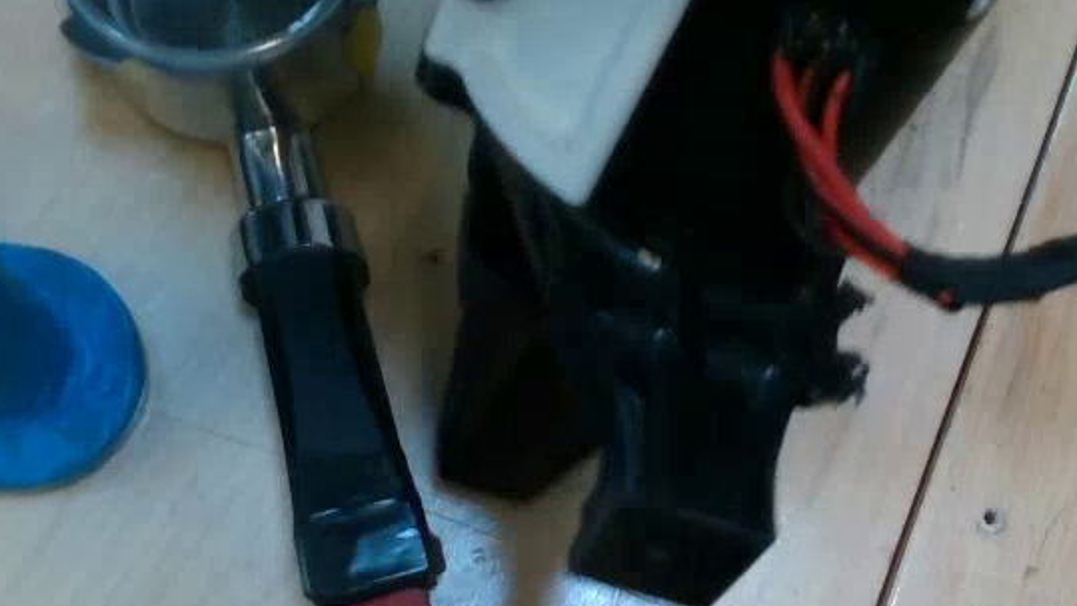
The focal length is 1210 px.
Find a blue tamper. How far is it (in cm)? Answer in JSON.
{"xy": [20, 363], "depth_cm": 22.0}
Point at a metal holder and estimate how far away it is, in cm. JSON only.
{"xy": [222, 25], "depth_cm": 24.6}
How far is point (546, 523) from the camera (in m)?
0.265
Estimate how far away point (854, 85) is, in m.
0.153
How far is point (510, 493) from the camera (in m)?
0.259
